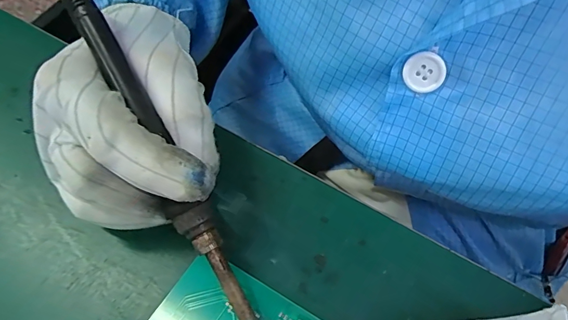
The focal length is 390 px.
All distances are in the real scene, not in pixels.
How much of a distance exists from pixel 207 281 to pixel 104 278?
5.8 cm

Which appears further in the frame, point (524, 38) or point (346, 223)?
point (346, 223)

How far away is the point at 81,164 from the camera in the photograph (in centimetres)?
18.4

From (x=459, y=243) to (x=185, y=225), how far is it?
23.9 cm

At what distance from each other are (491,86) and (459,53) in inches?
0.82

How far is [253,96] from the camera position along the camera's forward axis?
1.291ft

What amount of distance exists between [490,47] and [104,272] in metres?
0.228

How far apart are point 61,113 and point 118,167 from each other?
0.037 m

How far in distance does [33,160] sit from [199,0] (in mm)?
157

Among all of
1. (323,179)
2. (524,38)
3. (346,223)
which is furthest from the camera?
(323,179)

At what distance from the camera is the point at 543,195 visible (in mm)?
170

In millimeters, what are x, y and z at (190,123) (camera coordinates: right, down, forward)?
(-44, -17, 194)

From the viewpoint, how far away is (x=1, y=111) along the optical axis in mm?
280

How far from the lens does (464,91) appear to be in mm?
177

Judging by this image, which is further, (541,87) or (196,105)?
(196,105)

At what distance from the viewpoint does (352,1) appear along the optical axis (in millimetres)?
186

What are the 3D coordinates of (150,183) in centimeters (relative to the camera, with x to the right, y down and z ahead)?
(-5.6, 1.0, 17.4)

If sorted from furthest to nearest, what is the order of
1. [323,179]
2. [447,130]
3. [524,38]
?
[323,179] > [447,130] > [524,38]

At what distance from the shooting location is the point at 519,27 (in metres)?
0.156

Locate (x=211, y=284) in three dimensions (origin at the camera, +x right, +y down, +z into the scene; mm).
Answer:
(-38, 66, 213)

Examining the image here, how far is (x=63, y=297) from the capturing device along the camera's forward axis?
0.219 metres

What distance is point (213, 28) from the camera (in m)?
0.305

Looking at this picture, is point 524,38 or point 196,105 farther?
point 196,105
